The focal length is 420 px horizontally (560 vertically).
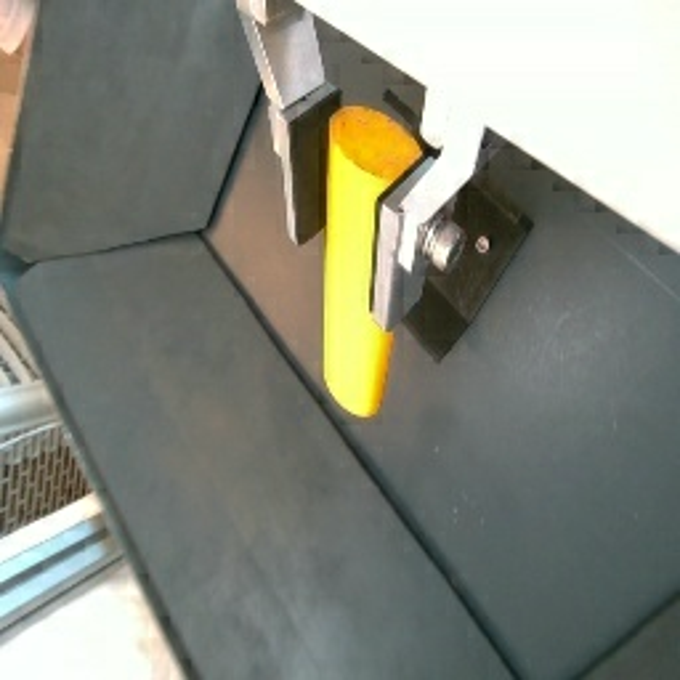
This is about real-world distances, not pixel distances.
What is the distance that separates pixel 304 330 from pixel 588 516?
284mm

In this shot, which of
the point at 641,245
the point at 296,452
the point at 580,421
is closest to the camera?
the point at 641,245

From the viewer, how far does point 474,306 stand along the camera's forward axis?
34.6 centimetres

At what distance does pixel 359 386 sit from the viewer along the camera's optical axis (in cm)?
18.2

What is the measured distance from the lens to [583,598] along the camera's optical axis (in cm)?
32.7

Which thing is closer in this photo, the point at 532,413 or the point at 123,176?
the point at 532,413

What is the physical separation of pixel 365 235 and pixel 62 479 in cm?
112.5

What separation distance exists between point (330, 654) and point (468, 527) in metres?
0.147

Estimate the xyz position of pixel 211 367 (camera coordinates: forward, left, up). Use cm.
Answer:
(44.7, 13.1, -2.3)

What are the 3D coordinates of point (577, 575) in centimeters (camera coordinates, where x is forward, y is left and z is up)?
(32.7, -19.6, -14.1)

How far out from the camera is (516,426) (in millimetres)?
342

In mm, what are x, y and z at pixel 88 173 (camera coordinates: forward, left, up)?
(462, 274, 140)

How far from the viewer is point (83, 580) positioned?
416mm

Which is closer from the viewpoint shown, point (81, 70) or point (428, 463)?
point (428, 463)

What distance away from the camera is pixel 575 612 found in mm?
330

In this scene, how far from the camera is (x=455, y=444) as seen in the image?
14.58 inches

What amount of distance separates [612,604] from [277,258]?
37.9 cm

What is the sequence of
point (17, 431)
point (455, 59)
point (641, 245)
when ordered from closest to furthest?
1. point (455, 59)
2. point (641, 245)
3. point (17, 431)

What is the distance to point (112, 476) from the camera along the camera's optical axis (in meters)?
0.405

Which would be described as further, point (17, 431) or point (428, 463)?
point (17, 431)

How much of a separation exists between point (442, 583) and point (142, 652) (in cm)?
31.0

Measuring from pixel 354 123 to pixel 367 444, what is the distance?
314 millimetres

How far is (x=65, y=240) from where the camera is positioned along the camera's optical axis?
49.1 cm
